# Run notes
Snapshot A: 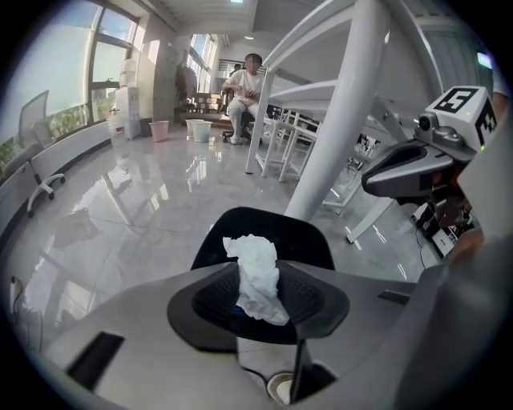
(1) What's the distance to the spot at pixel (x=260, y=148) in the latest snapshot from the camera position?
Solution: 1.732 metres
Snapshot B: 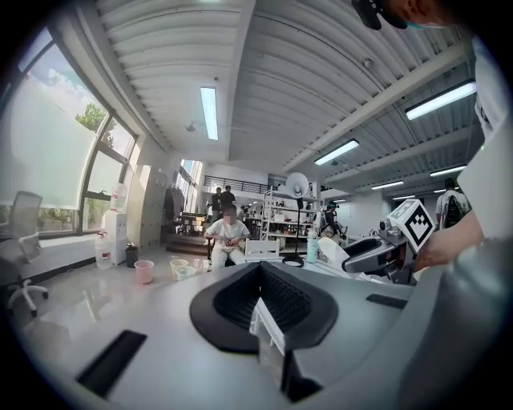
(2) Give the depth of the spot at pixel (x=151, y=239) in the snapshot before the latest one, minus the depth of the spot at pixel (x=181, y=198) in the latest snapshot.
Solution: -3.605 metres
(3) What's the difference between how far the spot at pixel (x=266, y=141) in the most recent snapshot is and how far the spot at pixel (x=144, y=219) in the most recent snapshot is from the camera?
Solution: 0.833 metres
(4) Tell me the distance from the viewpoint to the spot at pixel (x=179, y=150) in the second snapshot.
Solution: 3.201 metres
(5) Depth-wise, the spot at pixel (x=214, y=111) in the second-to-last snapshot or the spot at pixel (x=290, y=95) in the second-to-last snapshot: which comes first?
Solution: the spot at pixel (x=290, y=95) in the second-to-last snapshot
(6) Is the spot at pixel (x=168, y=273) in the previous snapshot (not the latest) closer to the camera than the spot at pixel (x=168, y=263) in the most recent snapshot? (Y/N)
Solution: Y
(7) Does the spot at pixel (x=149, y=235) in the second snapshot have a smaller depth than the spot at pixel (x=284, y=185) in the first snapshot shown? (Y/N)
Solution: N
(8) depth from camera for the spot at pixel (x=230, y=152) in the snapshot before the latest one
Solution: 1.308 metres
